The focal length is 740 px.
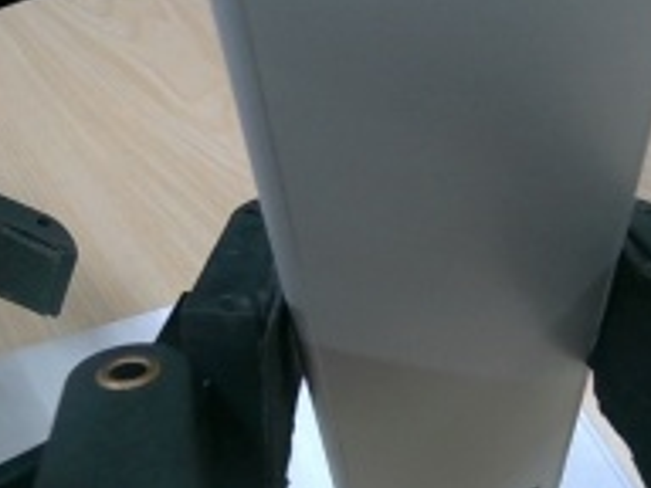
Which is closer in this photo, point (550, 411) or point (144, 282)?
point (550, 411)

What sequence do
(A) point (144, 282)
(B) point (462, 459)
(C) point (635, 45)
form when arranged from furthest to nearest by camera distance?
(A) point (144, 282) > (B) point (462, 459) > (C) point (635, 45)

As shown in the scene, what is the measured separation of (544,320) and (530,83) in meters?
0.033

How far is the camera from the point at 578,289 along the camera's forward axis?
0.081 m

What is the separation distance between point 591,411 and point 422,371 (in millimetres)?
120

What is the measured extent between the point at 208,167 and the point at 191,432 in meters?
0.233

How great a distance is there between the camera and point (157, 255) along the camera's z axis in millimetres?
257

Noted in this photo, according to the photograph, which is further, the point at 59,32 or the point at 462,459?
the point at 59,32

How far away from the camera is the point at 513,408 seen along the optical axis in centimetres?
9.5

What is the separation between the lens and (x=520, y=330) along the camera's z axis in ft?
0.275

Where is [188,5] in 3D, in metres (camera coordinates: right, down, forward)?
(-0.074, -0.129, 0.397)

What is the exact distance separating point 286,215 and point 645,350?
0.043 m

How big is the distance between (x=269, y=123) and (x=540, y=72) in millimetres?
23

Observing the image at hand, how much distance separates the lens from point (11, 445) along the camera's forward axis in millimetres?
210

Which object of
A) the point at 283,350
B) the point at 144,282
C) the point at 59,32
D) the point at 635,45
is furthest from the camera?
the point at 59,32

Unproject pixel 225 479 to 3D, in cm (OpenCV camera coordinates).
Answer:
(-1.0, 2.4, 7.9)

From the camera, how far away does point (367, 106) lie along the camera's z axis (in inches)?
2.34

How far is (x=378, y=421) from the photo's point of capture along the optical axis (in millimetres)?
90

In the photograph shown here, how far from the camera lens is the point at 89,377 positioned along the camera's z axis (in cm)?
7.0

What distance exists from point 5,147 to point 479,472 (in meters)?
0.272

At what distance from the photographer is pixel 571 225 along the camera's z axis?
0.074 m

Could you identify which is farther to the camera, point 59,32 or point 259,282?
point 59,32

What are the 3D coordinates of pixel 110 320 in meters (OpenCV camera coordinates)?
(-0.067, 0.024, 0.238)
